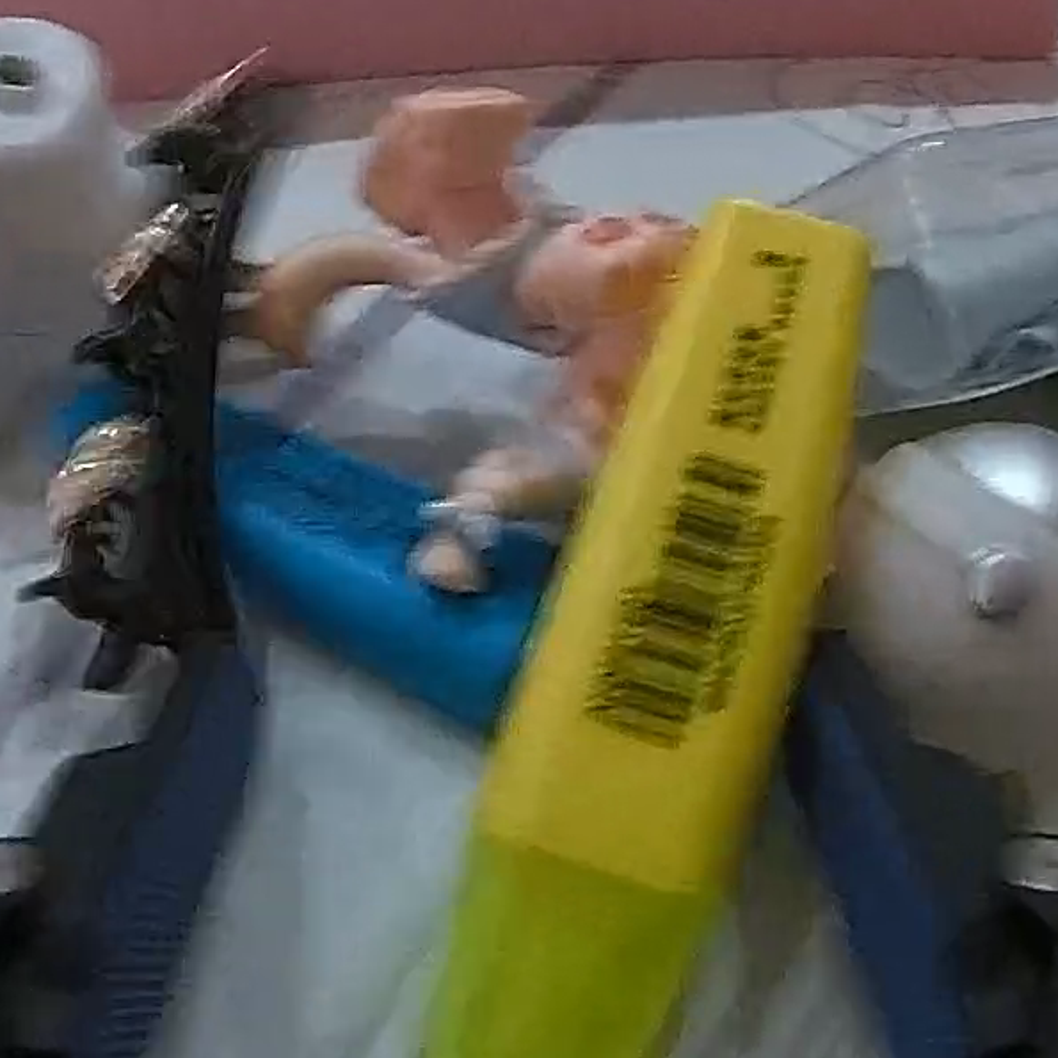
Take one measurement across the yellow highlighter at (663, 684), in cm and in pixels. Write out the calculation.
True size ≈ 2.5 cm
Edges: (533, 641), (781, 724)
Size in the image = sqrt((781 - 533)^2 + (724 - 641)^2) = 262 px
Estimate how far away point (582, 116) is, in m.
0.23
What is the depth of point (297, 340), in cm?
14.5
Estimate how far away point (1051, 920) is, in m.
0.07
